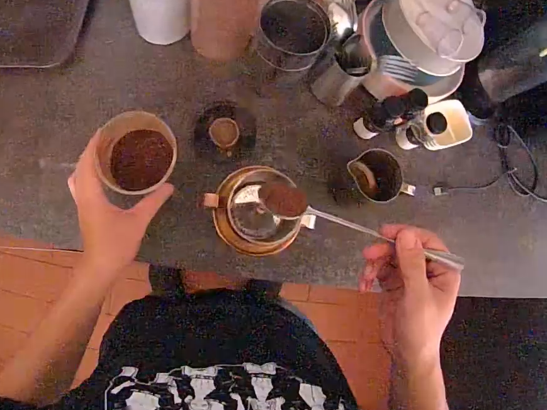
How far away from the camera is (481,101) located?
2.090 feet

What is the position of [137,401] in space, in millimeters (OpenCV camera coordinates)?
(-91, 139, 233)

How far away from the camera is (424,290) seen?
0.300m

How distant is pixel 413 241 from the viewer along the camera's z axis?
0.314 m

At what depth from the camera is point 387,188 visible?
1.848ft

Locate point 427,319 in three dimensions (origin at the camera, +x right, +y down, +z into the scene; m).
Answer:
(0.133, 0.096, 0.302)

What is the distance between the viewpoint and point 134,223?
0.413m

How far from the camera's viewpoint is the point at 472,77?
628 millimetres

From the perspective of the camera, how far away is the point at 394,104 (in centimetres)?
51.6

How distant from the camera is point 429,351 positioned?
0.315 meters

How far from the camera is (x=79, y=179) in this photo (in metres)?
0.393

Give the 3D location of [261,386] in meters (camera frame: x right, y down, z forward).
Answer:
(-0.007, 0.153, 0.301)
